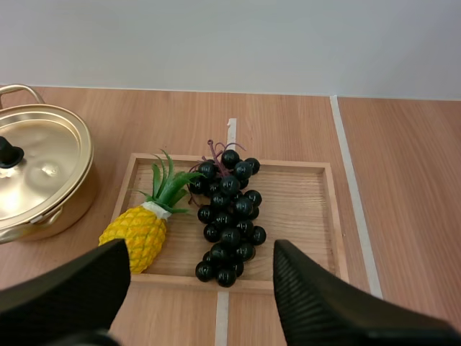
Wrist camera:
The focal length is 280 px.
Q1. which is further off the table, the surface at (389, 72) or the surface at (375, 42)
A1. the surface at (375, 42)

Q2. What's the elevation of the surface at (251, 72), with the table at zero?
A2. around 4.0 cm

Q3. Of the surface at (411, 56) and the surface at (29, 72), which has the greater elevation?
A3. the surface at (411, 56)

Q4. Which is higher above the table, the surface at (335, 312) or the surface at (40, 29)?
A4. the surface at (335, 312)

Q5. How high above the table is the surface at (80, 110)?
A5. around 0.0 cm

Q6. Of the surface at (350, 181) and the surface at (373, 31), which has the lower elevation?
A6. the surface at (350, 181)

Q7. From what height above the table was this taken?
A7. around 32.0 cm

